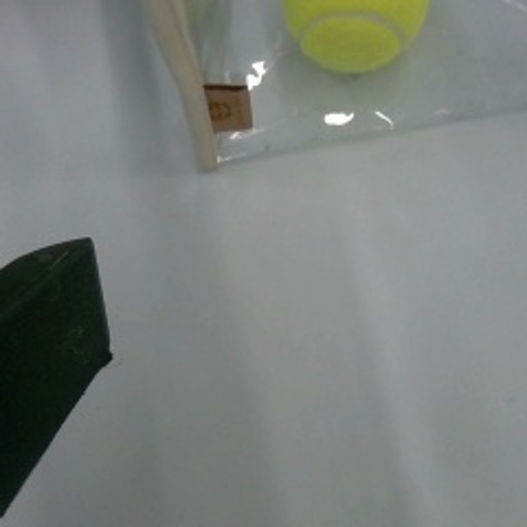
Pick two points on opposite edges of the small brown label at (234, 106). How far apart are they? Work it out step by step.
Physical size: about 1.6 cm
Edges: (209, 109), (248, 105)
Apparent size = sqrt((248 - 209)^2 + (109 - 105)^2) = 39 px
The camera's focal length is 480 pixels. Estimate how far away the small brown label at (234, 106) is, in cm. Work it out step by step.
Depth = focal length * physical size / apparent size = 480 * 1.6 / 39 = 19.7 cm
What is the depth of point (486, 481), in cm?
20.5
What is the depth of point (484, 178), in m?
0.235
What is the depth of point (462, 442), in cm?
20.9
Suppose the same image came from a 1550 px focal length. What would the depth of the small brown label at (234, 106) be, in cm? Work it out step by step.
Depth = focal length * physical size / apparent size = 1550 * 1.6 / 39 = 63.6 cm
